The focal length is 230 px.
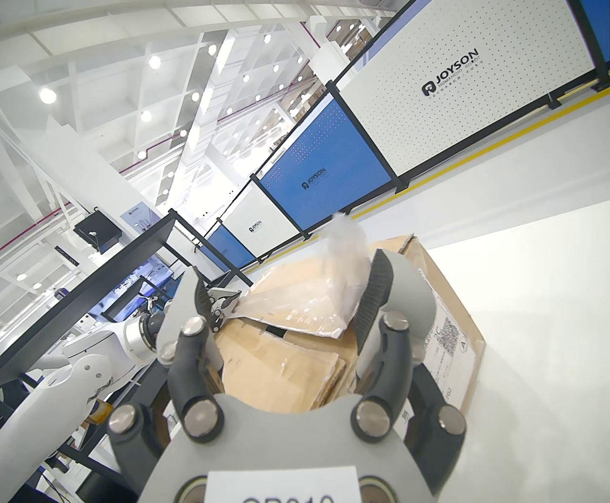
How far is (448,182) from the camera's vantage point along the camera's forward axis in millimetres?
1733

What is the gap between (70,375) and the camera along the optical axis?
0.320m

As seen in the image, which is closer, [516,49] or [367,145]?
[516,49]

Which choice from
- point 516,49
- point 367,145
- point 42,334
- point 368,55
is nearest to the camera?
point 42,334

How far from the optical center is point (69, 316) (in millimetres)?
749

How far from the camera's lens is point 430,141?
190.0 cm

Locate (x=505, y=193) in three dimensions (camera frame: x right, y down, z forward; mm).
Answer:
(1162, -332, 1201)

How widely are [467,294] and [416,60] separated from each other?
6.745ft

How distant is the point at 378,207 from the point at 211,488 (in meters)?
2.509

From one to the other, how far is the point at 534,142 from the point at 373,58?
50.02 inches

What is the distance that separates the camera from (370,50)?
5.469 ft

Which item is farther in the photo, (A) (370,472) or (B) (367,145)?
(B) (367,145)

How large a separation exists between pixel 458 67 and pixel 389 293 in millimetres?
2238

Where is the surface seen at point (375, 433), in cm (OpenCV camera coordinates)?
(2.2, 4.9, 6.2)

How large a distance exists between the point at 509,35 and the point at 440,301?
216.0 cm

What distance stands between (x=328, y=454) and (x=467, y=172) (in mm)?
2117

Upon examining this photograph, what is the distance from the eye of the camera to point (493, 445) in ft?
0.613

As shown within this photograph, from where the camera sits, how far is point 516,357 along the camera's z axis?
0.724 ft

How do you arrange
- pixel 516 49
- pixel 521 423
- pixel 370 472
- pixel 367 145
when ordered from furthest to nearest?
pixel 367 145
pixel 516 49
pixel 521 423
pixel 370 472

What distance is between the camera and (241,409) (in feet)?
0.221

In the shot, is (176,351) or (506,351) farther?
(506,351)

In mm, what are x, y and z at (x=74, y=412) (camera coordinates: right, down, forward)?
(-309, 221, 309)

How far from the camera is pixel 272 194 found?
3.001 meters
